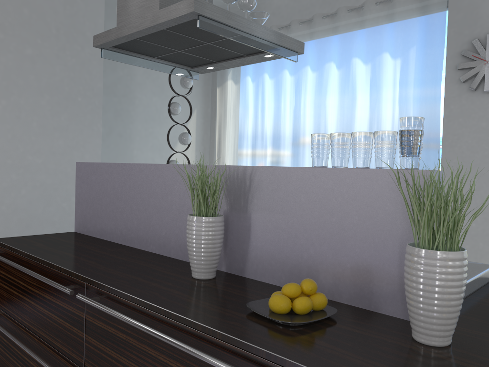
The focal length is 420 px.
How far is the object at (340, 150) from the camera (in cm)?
146.4
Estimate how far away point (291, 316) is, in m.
1.272
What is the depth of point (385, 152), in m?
1.319
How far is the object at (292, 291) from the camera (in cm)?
127.4
